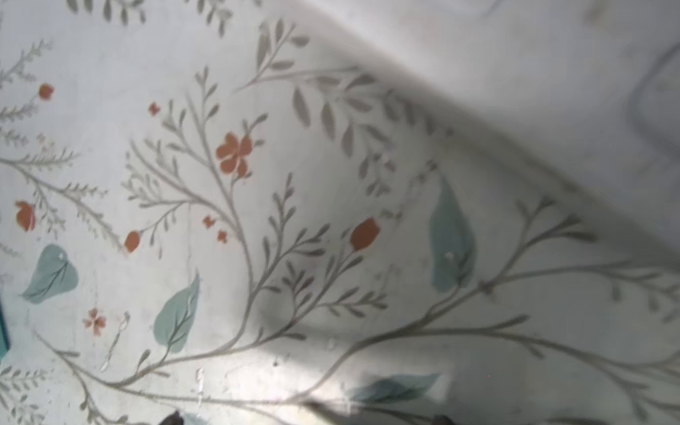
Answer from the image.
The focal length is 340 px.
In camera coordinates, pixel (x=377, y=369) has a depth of 4 inches.
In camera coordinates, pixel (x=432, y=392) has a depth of 4 inches.
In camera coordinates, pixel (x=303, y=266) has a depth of 4 inches.
